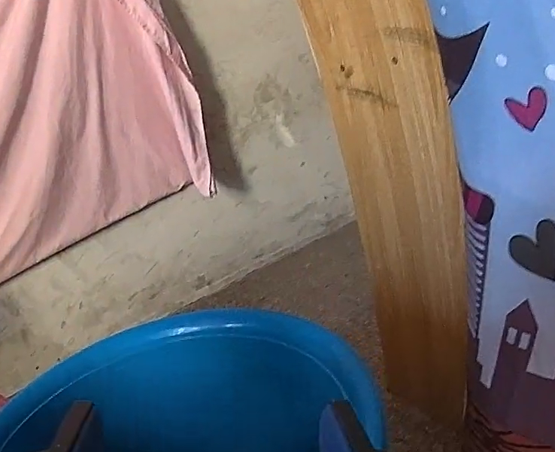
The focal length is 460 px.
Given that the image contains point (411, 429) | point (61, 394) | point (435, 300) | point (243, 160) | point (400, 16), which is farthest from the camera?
point (243, 160)

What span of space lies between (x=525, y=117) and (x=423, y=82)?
0.338m

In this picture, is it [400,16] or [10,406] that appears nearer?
[10,406]

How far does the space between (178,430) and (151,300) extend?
3.295 feet

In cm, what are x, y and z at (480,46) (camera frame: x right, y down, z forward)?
(8.8, -7.8, 17.4)

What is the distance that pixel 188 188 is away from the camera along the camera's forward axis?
1296 mm

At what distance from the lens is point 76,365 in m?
0.318

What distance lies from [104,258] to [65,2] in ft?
2.328

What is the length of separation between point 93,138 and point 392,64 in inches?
32.91

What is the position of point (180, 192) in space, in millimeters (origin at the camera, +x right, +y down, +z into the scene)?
(-270, -97, 1286)

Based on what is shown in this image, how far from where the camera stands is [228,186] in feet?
4.464

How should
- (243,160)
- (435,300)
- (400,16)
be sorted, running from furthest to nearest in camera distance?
(243,160), (435,300), (400,16)

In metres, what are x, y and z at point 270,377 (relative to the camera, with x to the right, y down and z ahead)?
(-0.004, 0.104, 0.310)

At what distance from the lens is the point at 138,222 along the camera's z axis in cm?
124.1

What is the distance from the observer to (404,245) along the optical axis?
0.632 m

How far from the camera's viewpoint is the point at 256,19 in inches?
51.54

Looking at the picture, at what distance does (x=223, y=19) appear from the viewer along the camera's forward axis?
1259 millimetres

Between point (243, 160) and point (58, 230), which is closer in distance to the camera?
point (58, 230)

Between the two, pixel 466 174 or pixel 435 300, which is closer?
pixel 466 174

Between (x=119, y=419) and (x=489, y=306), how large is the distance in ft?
0.914

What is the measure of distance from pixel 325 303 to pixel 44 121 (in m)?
0.848

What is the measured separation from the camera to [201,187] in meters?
1.169

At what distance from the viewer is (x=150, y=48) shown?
109.9 centimetres
